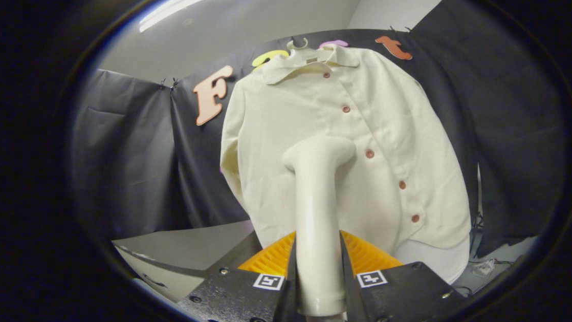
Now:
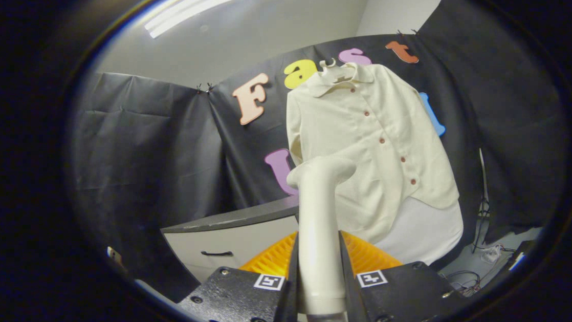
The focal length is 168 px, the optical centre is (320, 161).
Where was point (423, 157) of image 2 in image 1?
[431, 178]
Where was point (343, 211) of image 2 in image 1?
hidden
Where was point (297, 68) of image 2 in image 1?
[267, 59]
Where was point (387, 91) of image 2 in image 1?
[378, 80]
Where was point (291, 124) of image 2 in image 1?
[229, 124]
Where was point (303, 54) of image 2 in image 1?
[278, 45]
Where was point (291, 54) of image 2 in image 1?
[265, 45]
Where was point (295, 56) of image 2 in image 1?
[269, 47]
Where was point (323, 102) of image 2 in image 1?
[280, 91]
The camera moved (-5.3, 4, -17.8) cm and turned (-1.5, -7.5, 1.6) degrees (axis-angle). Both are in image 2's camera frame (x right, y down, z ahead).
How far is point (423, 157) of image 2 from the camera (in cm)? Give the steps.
In image 1: (431, 178)
Lens distortion: too large to triangulate
Depth: about 40.7 cm
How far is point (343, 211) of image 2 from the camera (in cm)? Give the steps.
In image 1: hidden, so can't triangulate
Depth: about 40.8 cm
